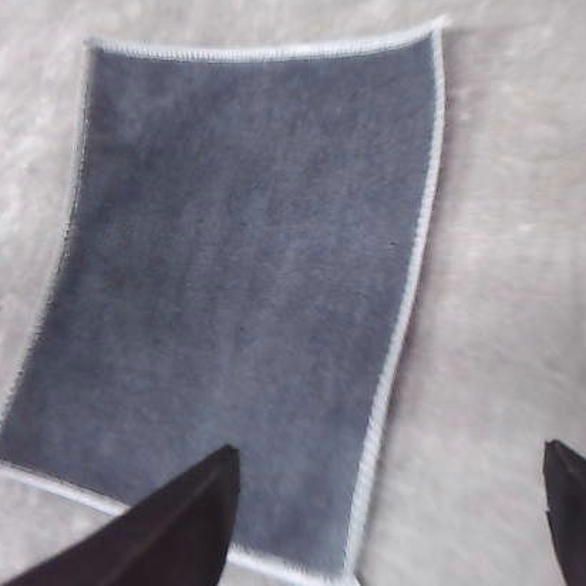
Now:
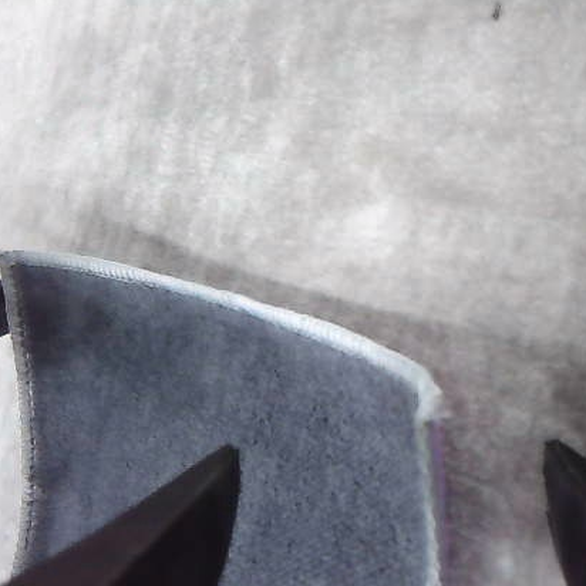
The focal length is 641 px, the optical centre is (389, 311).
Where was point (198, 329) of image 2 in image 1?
[258, 81]
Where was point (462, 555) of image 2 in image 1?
[451, 125]
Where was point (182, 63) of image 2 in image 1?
out of view
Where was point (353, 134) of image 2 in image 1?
out of view
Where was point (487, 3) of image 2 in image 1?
out of view
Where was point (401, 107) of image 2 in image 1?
out of view
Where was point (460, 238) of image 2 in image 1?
[440, 1]
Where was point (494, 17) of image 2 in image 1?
out of view
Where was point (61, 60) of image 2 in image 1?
out of view
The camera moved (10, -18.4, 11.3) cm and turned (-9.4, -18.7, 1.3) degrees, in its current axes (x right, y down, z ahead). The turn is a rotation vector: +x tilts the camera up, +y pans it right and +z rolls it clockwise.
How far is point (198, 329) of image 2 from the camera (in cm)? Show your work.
Same point in image 1: (258, 81)
Lens distortion: small
Corrected for the turn = (258, 81) rotated by (9.4, 18.7, -1.3) degrees = (461, -42)
Parallax in y = -42 - 329 = -371 px
Pixels from centre = -42 - 311 = -353 px
Depth = (focal length * move down - pixels from centre * move ahead) / parallax = (641 * (-18.4) - (-353) * 11.3) / (-371) = (-11794.4 - (-3988.9)) / (-371) = -7805.5 / (-371) = 21.0 cm
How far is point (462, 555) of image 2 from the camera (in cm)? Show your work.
Same point in image 1: (451, 125)
Lens distortion: small
Corrected for the turn = (451, 125) rotated by (9.4, 18.7, -1.3) degrees = (684, -25)
Parallax in y = -25 - 555 = -580 px
Pixels from centre = -25 - 311 = -336 px
Depth = (focal length * move down - pixels from centre * move ahead) / parallax = (641 * (-18.4) - (-336) * 11.3) / (-580) = (-11794.4 - (-3796.8)) / (-580) = -7997.6 / (-580) = 13.8 cm
